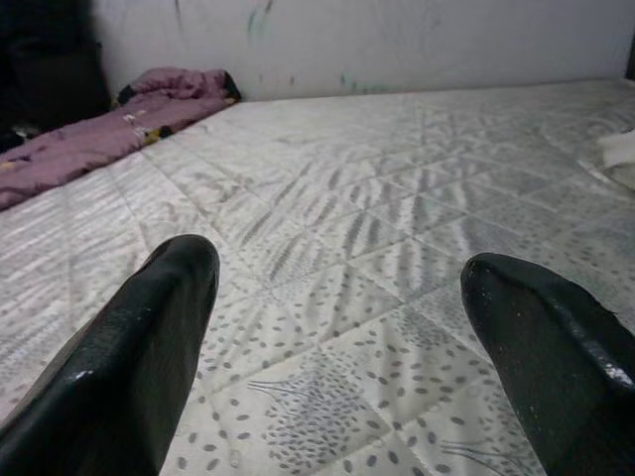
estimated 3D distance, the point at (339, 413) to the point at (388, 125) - 85.1 centimetres
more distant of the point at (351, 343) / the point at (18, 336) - the point at (18, 336)
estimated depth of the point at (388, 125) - 102.3 centimetres
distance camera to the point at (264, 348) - 36.4 centimetres
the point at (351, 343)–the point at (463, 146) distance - 60.2 centimetres
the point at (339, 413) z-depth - 29.8 centimetres
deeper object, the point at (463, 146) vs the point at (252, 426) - the point at (463, 146)
